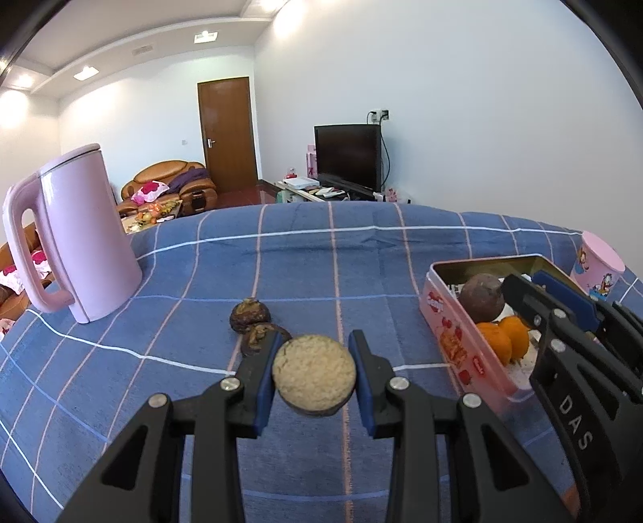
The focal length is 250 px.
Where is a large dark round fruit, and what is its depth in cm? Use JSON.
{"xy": [251, 311], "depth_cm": 21.2}
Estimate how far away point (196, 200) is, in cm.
277.0
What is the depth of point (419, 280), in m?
0.265
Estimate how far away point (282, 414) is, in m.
0.148
